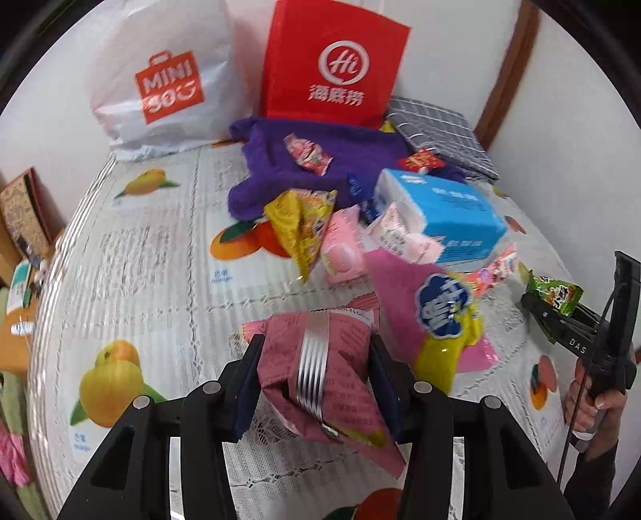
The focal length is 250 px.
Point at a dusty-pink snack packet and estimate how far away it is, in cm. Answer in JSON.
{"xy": [350, 410], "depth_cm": 7.3}
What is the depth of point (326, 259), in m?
0.202
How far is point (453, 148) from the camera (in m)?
0.423
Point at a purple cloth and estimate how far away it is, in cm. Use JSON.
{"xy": [359, 150], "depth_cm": 37.9}
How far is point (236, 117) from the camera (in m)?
0.307
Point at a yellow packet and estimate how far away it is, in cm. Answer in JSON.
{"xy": [299, 215], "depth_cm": 16.7}
